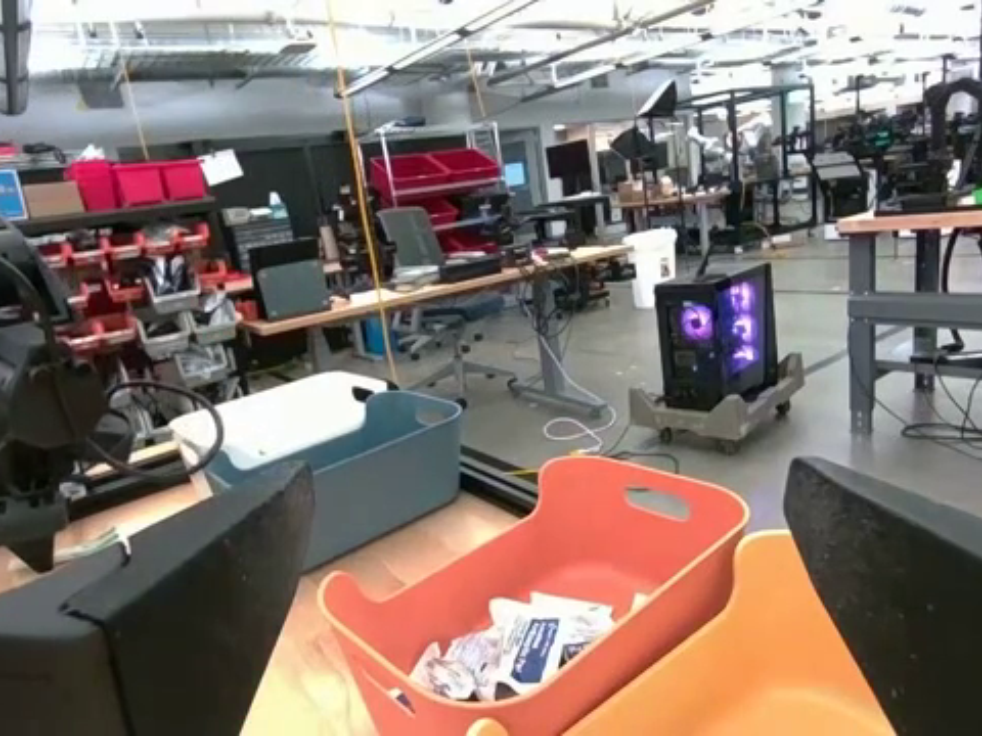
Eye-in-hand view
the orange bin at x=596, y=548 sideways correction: Right: 64mm
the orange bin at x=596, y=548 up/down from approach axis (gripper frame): Down: 210mm
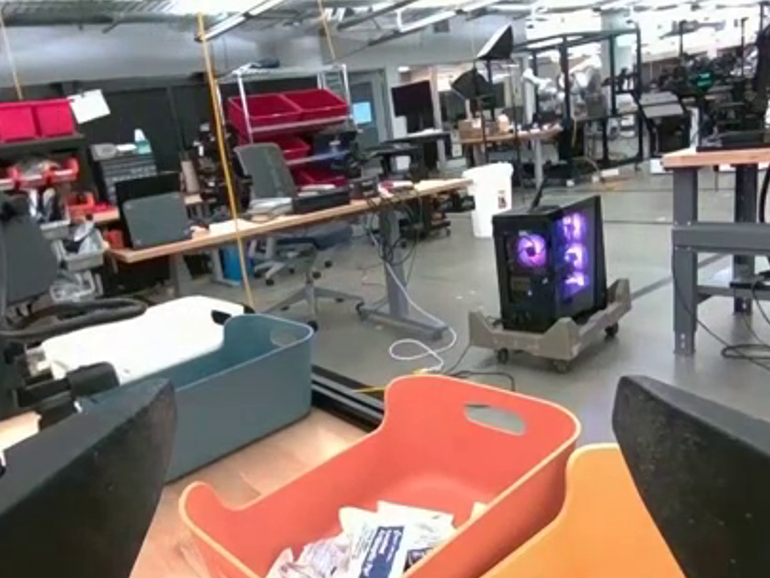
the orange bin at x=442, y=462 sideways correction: Right: 67mm
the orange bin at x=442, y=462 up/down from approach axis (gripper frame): Down: 211mm
